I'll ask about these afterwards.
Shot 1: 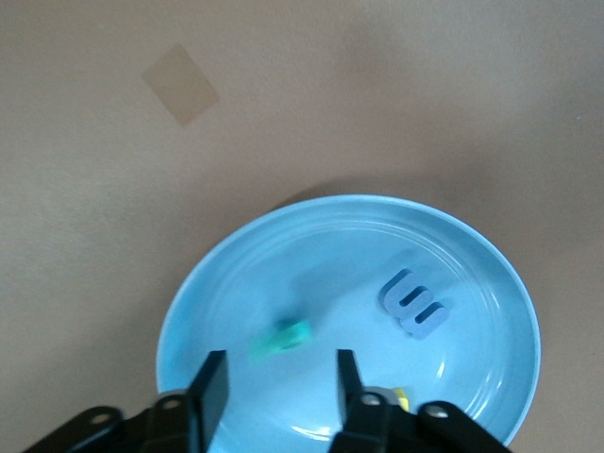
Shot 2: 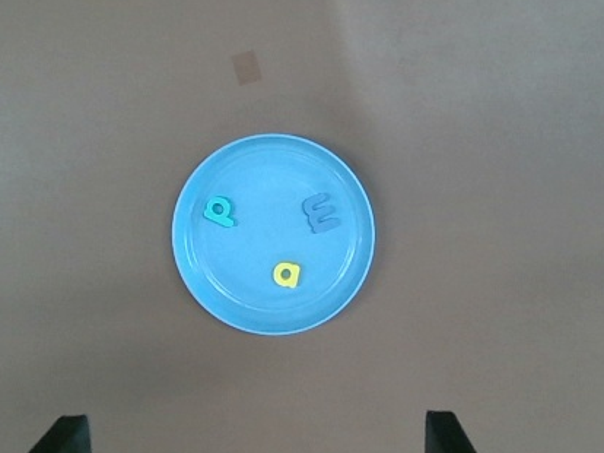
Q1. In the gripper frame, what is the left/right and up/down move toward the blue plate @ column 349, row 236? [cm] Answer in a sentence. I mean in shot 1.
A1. Shift 3.3 centimeters to the right and 5.7 centimeters up.

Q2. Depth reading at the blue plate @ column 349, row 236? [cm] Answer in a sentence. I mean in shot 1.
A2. The blue plate @ column 349, row 236 sits about 18.5 centimeters away.

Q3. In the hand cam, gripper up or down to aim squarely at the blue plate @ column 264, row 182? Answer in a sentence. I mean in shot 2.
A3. Move the hand up.

